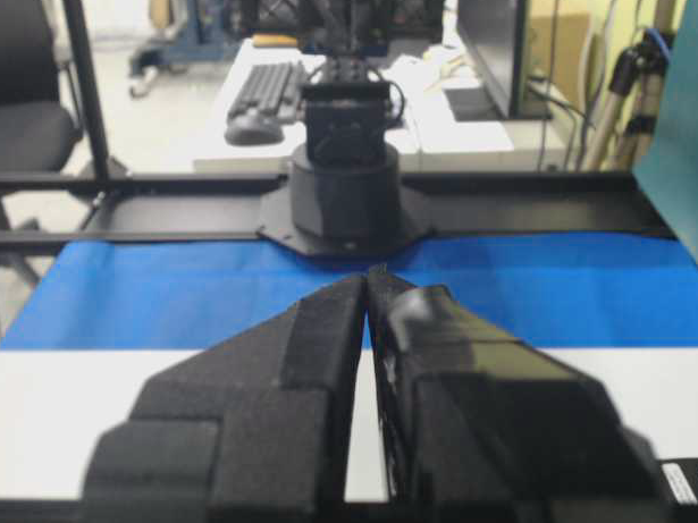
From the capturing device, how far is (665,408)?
456 mm

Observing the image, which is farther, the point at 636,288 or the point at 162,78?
the point at 162,78

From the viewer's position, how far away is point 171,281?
2.406 feet

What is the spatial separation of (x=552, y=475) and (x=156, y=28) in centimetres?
438.1

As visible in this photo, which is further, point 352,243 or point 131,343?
point 352,243

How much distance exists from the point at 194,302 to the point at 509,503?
2.108 ft

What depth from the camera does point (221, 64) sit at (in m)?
4.154

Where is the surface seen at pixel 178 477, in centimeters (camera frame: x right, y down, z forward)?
(-1.8, 2.3, 7.8)

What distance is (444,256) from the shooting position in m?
0.776

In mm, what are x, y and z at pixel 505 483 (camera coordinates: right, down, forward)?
(17, 24, 78)

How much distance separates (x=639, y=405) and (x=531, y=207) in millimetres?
459

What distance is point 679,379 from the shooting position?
48.2 centimetres

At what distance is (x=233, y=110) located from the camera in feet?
3.927

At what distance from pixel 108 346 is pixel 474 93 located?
882 mm

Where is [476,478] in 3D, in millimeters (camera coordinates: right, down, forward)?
(14, 23, 79)

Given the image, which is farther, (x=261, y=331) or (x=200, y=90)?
(x=200, y=90)

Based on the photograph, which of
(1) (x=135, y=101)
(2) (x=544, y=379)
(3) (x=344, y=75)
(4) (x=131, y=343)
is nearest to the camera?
(2) (x=544, y=379)

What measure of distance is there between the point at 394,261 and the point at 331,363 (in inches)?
26.53

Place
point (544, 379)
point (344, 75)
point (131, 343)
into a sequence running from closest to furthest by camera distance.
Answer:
point (544, 379), point (131, 343), point (344, 75)

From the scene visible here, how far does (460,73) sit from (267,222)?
29.14 inches

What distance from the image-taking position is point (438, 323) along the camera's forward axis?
0.370ft

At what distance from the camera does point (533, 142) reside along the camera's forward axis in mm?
1099

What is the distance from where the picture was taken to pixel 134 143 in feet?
10.313
